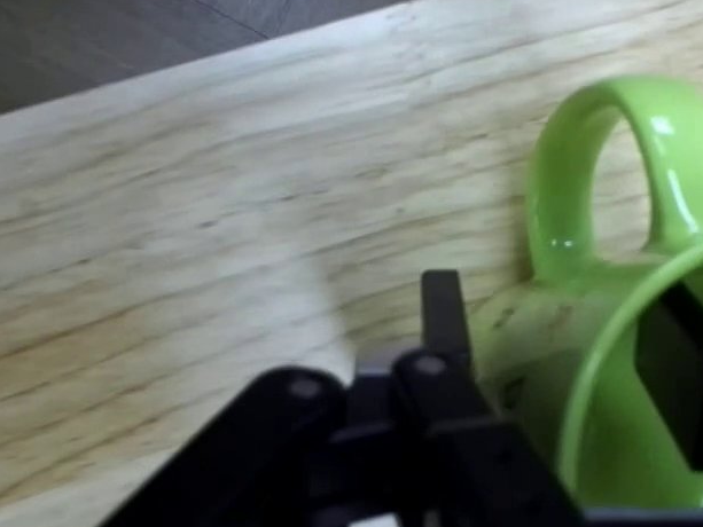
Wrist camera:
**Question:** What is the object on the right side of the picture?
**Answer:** It is a shiny green mug lying on its side.

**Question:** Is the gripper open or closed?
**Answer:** It looks open

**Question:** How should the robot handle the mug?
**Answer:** Grip it gently, without squeezing hard

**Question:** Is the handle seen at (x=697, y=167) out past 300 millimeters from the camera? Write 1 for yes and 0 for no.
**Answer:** 0

